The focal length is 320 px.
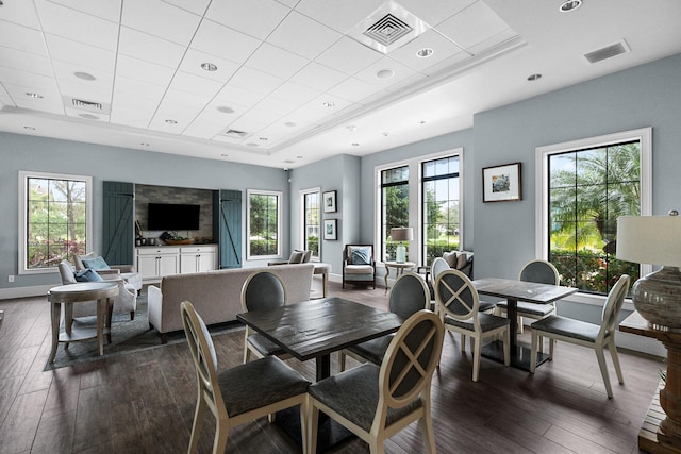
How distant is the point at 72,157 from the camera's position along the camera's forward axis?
6426 millimetres

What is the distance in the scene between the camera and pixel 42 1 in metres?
2.56

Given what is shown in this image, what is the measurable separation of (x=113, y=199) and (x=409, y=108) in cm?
622

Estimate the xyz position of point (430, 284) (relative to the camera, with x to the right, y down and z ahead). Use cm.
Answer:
(143, 92, 517)

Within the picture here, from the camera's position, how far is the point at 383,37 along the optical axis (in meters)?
3.05

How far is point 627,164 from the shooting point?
3607mm

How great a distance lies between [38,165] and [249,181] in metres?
4.16

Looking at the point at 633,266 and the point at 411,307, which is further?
the point at 633,266

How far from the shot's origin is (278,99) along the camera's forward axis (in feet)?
15.0

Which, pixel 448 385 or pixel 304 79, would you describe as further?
pixel 304 79

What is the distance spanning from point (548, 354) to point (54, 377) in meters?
4.62

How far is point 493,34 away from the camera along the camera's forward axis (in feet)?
9.84

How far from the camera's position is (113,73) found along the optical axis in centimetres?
380

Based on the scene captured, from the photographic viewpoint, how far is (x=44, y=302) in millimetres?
5551

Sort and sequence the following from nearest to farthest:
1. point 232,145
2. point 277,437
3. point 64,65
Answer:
point 277,437 → point 64,65 → point 232,145

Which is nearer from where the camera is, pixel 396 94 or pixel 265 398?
pixel 265 398

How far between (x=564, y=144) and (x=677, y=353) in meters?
2.77

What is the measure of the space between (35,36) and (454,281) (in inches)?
179

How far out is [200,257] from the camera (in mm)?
7953

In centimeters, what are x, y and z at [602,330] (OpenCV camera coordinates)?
(203, 80, 251)

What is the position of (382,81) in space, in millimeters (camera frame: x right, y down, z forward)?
(518, -1796, 3994)

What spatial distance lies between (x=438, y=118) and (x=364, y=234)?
3.35m

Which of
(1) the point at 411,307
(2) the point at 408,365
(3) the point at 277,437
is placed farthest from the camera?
(1) the point at 411,307
